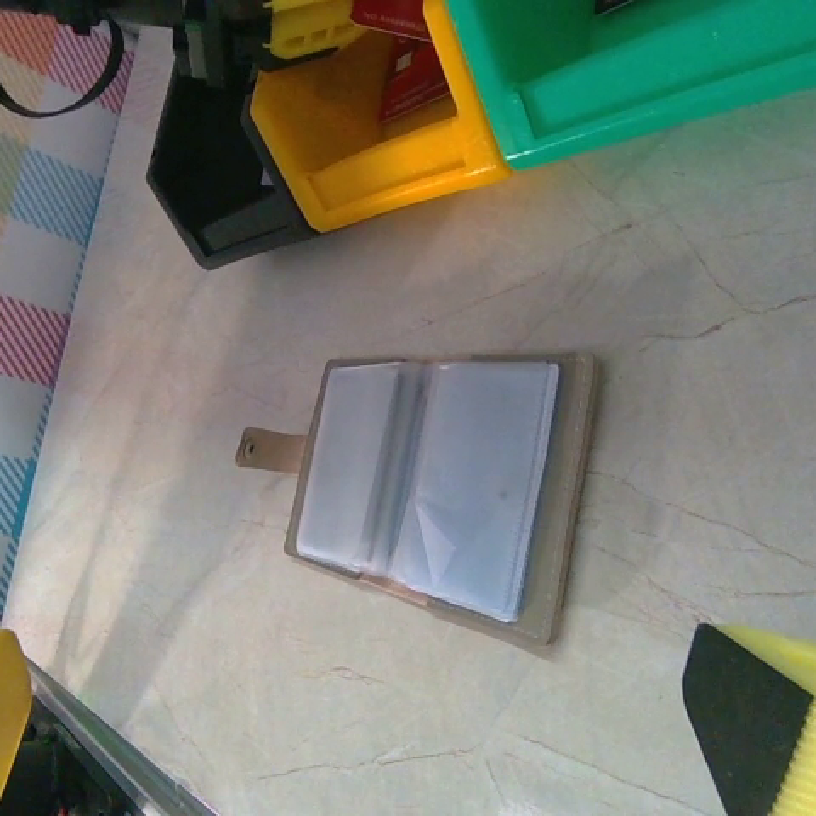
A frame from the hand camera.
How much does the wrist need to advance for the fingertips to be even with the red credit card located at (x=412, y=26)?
0.268 m.
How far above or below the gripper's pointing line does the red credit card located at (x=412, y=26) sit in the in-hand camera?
Up 0.095 m.
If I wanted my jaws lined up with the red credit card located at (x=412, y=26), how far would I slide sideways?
Right 0.026 m.
